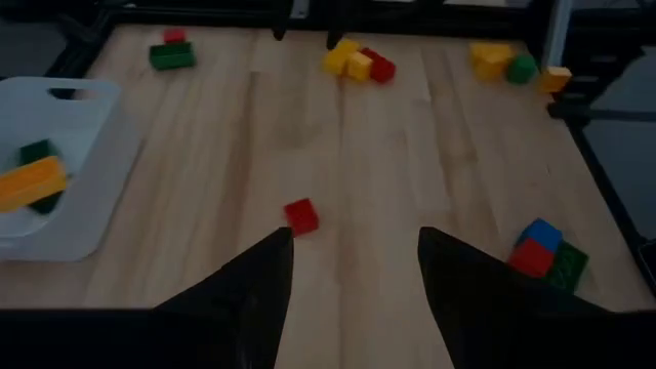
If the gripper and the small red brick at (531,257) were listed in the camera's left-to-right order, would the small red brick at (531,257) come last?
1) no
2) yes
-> 2
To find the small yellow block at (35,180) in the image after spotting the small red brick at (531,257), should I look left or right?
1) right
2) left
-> 2
